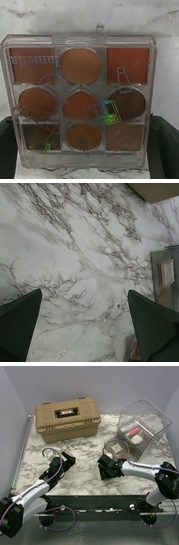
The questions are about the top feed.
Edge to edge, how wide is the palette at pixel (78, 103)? Approximately 6.7 centimetres.
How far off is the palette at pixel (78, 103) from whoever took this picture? Approximately 13.7 centimetres.
